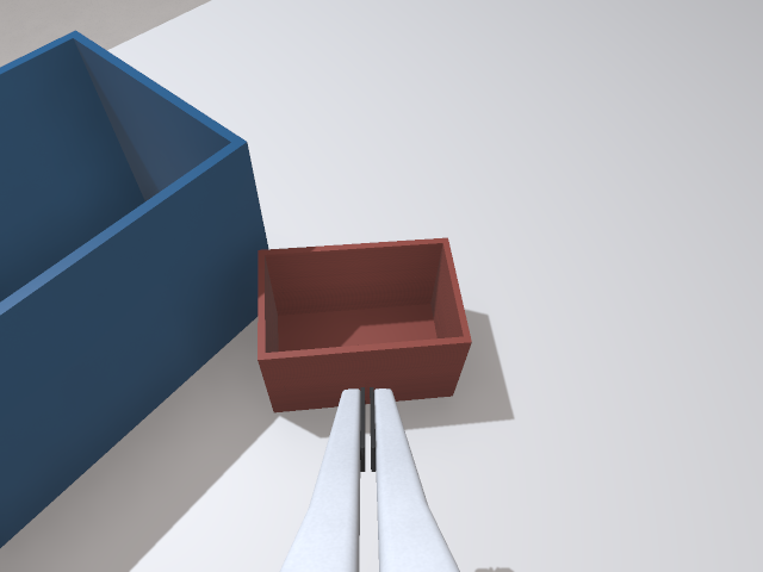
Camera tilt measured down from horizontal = 56°
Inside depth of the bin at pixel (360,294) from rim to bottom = 5.5 cm
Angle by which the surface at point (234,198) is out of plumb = 0°
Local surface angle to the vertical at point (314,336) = 90°
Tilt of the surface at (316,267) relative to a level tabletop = 90°
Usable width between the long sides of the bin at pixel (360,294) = 5.2 cm
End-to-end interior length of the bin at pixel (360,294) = 8.6 cm
